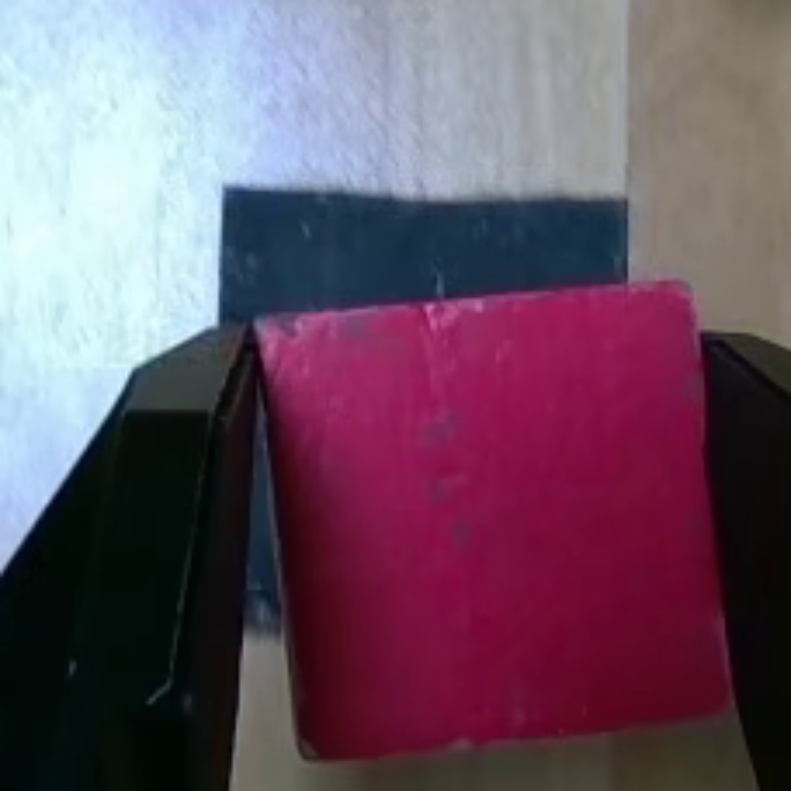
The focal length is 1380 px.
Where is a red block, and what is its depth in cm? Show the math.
Location: (487, 515)
Edges: (476, 299), (517, 742)
Size in pixels = √((517 - 476)² + (742 - 299)²) = 445 px
True size ≈ 3.8 cm
Depth = focal length × true size / size in pixels = 1380 × 3.8 / 445 = 11.8 cm
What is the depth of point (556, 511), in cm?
11.8
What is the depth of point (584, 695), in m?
0.117
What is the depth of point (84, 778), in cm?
7.6
